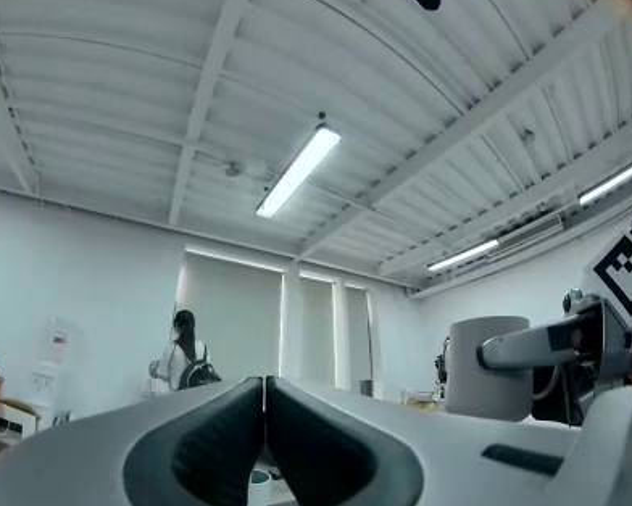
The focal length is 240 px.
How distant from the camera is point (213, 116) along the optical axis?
6.005ft

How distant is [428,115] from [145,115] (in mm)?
2511

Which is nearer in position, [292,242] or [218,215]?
[218,215]

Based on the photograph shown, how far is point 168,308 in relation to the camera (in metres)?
2.716

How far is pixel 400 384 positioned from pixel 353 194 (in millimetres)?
3855

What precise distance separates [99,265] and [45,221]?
40.51 inches

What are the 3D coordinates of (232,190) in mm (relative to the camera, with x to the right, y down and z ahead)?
(-969, -752, 2739)

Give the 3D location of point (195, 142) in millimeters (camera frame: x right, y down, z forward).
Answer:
(-1015, -988, 1858)

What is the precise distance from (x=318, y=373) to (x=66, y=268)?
155.44 inches

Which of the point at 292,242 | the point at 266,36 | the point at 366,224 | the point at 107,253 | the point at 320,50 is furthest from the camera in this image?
the point at 292,242

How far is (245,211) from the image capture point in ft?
10.278

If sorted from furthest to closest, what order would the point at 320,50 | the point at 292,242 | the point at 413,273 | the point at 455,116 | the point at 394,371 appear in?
the point at 413,273
the point at 394,371
the point at 292,242
the point at 455,116
the point at 320,50

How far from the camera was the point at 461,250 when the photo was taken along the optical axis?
4.286 meters

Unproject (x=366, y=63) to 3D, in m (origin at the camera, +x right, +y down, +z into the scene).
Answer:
(0.429, -1.391, 1.580)

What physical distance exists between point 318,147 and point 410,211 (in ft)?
6.621

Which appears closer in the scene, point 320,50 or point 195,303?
point 320,50

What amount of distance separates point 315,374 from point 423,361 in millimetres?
2896

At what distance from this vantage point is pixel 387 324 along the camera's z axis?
488.7cm

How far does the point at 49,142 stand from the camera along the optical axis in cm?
151.8

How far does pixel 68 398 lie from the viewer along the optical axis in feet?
5.140

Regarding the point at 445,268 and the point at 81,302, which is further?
the point at 445,268

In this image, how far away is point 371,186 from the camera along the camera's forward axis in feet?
9.391

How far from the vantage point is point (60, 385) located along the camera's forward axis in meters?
1.467
